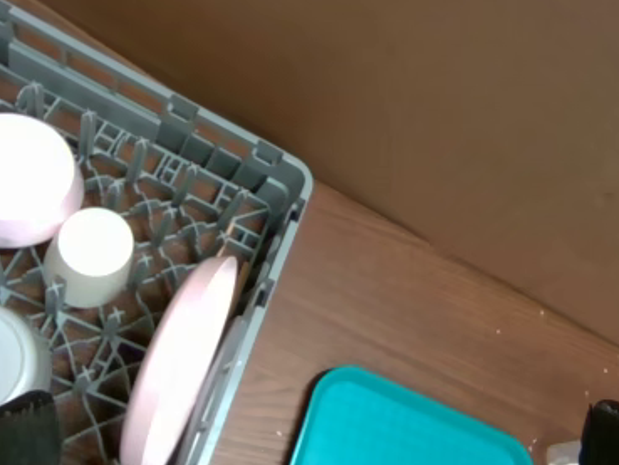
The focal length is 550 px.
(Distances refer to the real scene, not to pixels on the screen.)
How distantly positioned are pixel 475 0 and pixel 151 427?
37.7 cm

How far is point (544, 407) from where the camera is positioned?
2.321 ft

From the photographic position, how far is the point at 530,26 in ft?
1.321

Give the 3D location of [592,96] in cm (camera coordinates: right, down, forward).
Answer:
(23.3, -11.1, 43.8)

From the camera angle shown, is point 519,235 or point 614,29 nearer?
point 614,29

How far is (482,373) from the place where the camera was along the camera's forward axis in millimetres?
688

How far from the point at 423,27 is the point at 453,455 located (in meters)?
0.470

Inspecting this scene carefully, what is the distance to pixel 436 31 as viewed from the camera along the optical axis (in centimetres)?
43.5

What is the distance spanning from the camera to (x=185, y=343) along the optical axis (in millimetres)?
362

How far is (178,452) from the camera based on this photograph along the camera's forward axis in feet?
1.454

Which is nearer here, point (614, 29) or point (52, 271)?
point (614, 29)

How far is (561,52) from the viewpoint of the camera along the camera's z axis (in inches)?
16.28

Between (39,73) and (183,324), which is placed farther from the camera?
(39,73)

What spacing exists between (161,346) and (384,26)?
0.306 meters

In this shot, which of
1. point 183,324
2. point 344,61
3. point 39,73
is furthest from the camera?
point 39,73

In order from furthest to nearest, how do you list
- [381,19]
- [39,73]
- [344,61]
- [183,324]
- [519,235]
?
1. [519,235]
2. [39,73]
3. [344,61]
4. [381,19]
5. [183,324]

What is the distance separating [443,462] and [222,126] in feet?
1.458

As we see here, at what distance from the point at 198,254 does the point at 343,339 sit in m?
0.191

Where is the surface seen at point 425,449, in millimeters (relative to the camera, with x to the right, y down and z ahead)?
(131, 245, 614)

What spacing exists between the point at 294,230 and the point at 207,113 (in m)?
0.146

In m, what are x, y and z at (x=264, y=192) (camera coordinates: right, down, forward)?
(-0.050, -0.045, 0.612)

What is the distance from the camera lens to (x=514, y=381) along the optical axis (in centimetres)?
70.4

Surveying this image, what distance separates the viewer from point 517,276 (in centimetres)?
71.6
